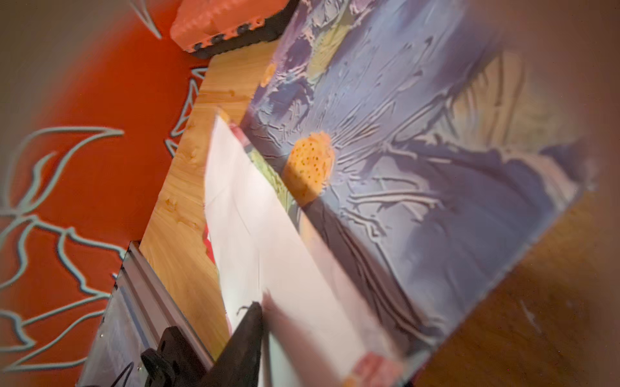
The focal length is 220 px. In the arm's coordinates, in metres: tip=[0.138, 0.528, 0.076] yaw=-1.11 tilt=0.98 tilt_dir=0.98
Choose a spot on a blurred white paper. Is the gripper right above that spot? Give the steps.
Blurred white paper: at (268, 251)
Where the gripper would land: (304, 312)
Offset right in the picture ≈ -0.011 m
Offset up in the picture ≈ 0.025 m
Picture right, in the arm's axes = (cos(yaw), sin(yaw)) = (cos(-1.11), sin(-1.11)) = (0.445, -0.896)
Picture up, in the arm's axes = (-sin(yaw), cos(yaw)) = (0.896, 0.445)
Move = offset right × picture right + offset up × picture up = -0.011 × (0.445, -0.896) + 0.025 × (0.896, 0.445) = (0.018, 0.021) m
New position = tip + move = (0.138, 0.528) + (0.018, 0.021) = (0.156, 0.549) m
Distance to move = √(0.018² + 0.021²) = 0.028 m
Lined up (within 0.02 m)? 0.028 ≥ 0.02, so no
